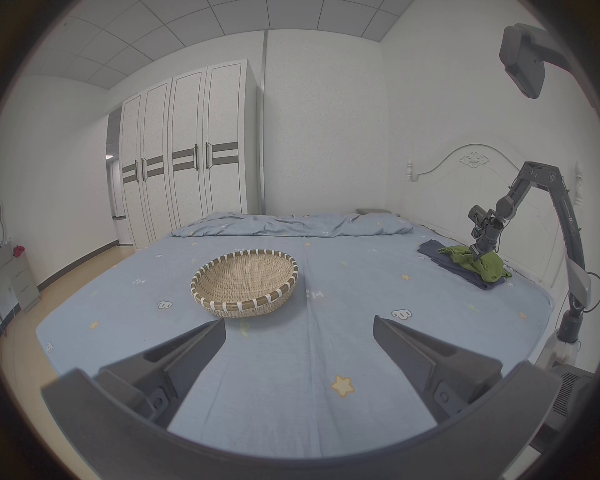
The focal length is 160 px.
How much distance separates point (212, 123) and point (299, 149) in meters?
0.97

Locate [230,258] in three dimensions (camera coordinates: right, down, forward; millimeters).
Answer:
(-226, 57, 496)

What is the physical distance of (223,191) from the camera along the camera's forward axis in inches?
52.39

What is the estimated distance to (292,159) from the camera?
1.75m

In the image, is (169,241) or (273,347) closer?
(273,347)

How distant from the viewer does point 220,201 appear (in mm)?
1356

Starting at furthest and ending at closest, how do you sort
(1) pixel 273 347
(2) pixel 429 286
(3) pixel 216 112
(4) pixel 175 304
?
(3) pixel 216 112
(2) pixel 429 286
(4) pixel 175 304
(1) pixel 273 347

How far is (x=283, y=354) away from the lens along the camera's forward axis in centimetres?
25.3

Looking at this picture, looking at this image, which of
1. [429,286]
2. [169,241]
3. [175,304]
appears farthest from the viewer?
[169,241]

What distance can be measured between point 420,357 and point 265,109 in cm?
219.1

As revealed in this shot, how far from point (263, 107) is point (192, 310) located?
2067 millimetres

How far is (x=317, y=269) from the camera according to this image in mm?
553

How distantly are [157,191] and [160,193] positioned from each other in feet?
0.18

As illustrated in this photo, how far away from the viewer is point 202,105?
1.04 meters

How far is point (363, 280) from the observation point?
484 mm

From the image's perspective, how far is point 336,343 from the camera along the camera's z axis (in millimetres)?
276

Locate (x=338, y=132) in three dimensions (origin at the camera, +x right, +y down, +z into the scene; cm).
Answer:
(44.5, -127.4, 166.3)

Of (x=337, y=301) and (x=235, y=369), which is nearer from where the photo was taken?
(x=235, y=369)

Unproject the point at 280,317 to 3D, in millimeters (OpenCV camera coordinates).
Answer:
(-46, 173, 344)

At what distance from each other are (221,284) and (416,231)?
4.117 feet

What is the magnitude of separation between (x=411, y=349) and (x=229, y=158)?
155.4 centimetres

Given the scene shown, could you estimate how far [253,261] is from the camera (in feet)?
1.72

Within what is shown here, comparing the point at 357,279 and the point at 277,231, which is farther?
the point at 277,231
